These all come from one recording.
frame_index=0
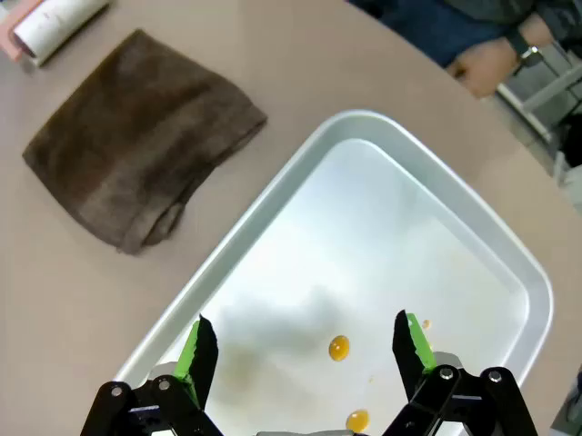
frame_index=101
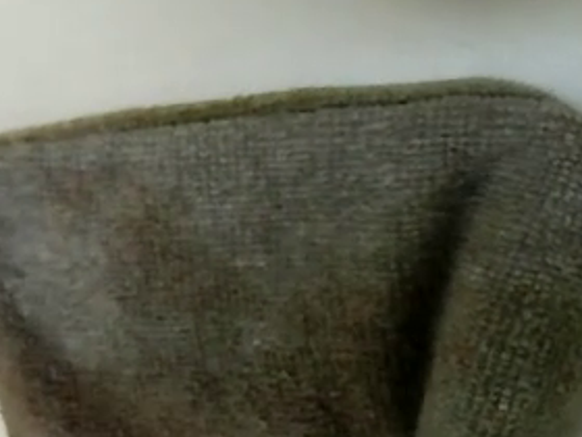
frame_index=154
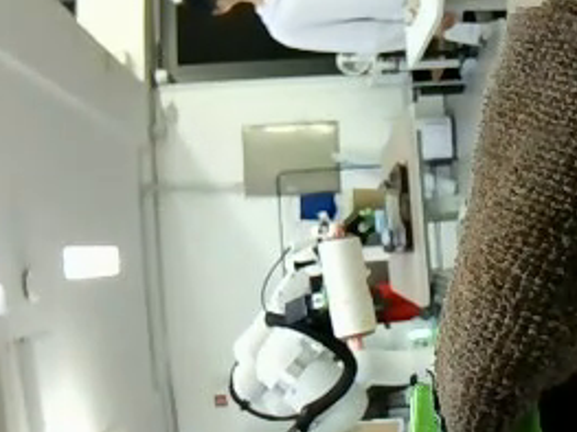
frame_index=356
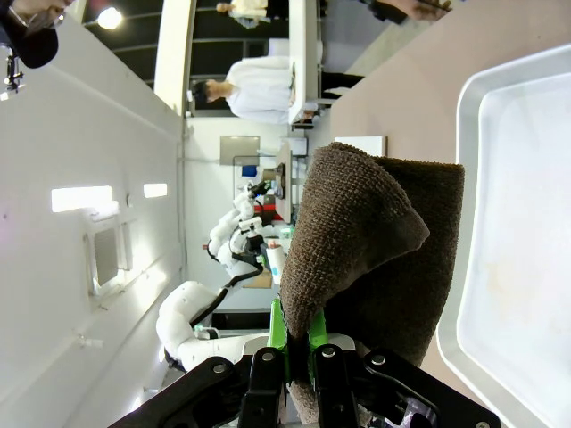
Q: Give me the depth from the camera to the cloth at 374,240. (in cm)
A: about 12 centimeters
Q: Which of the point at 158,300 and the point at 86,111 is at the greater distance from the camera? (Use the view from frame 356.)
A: the point at 158,300
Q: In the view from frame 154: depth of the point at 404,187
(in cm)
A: about 249 centimeters
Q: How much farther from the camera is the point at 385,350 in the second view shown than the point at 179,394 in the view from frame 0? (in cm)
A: 6 centimeters
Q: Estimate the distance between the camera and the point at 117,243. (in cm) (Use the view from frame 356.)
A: about 315 centimeters
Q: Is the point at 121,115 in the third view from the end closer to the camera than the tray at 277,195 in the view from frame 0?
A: yes
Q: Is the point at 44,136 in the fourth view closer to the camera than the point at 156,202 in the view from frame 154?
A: yes
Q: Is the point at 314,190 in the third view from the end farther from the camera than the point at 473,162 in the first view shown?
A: no
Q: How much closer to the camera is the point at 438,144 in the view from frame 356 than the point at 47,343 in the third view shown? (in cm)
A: 346 centimeters
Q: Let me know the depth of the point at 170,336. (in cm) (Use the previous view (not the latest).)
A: about 628 centimeters
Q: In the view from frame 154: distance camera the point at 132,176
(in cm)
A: about 604 centimeters
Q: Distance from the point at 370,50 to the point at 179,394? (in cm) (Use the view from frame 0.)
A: about 33 centimeters
